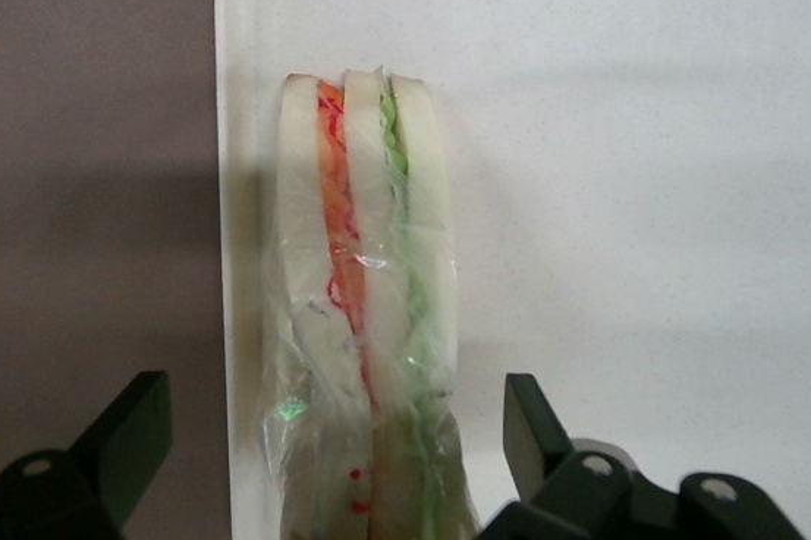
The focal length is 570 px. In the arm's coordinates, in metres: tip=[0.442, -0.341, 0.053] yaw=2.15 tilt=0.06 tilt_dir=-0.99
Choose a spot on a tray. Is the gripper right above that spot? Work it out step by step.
Tray: at (613, 106)
Spot straight below the gripper: (341, 382)
Gap right in the picture ≈ 0.089 m
Gap up in the picture ≈ 0.077 m
Picture right, in the arm's axes = (cos(yaw), sin(yaw)) = (cos(2.15), sin(2.15)) = (-0.547, 0.837)
Picture up, in the arm's axes = (-sin(yaw), cos(yaw)) = (-0.837, -0.547)
Move = gap right × picture right + gap up × picture up = 0.089 × (-0.547, 0.837) + 0.077 × (-0.837, -0.547) = (-0.113, 0.032) m
New position = tip + move = (0.442, -0.341) + (-0.113, 0.032) = (0.329, -0.309) m
Distance to move = √((-0.113)² + 0.032²) = 0.117 m
Lined up (within 0.02 m)? 0.117 ≥ 0.02, so no
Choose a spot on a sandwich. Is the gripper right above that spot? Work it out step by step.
Sandwich: at (364, 308)
Spot straight below the gripper: (341, 382)
Gap right in the picture ≈ 0.008 m
Gap up in the picture ≈ 0.027 m
Picture right, in the arm's axes = (cos(yaw), sin(yaw)) = (cos(2.15), sin(2.15)) = (-0.547, 0.837)
Picture up, in the arm's axes = (-sin(yaw), cos(yaw)) = (-0.837, -0.547)
Move = gap right × picture right + gap up × picture up = 0.008 × (-0.547, 0.837) + 0.027 × (-0.837, -0.547) = (-0.027, -0.008) m
New position = tip + move = (0.442, -0.341) + (-0.027, -0.008) = (0.415, -0.349) m
Distance to move = √((-0.027)² + (-0.008)²) = 0.028 m
Lined up (within 0.02 m)? 0.028 ≥ 0.02, so no
